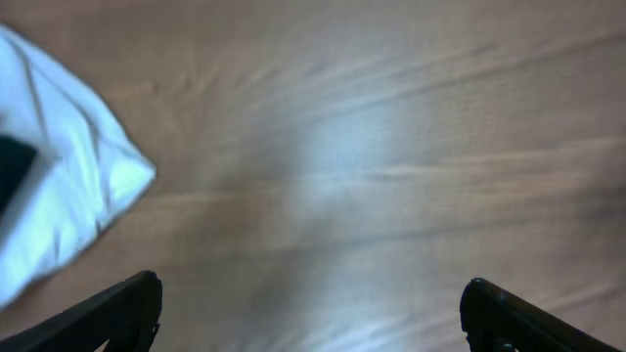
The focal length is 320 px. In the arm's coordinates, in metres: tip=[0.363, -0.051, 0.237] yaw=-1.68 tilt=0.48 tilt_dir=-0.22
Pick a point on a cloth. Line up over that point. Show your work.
Cloth: at (90, 176)
Spot straight below the gripper: (300, 214)
Offset right in the image ≈ -0.190 m
Offset up in the image ≈ 0.037 m
Image right, in the arm's axes = (cos(yaw), sin(yaw)) = (cos(-1.68), sin(-1.68)) = (-0.109, -0.994)
Image up, in the arm's axes = (-sin(yaw), cos(yaw)) = (0.994, -0.109)
Move = offset right · image right + offset up · image up = -0.190 · (-0.109, -0.994) + 0.037 · (0.994, -0.109) = (0.057, 0.185) m
Target = tip + move = (0.363, -0.051) + (0.057, 0.185) = (0.420, 0.134) m
Distance to move = √(0.057² + 0.185²) = 0.194 m
Lined up before moving (within 0.02 m)? 0.194 ≥ 0.02, so no
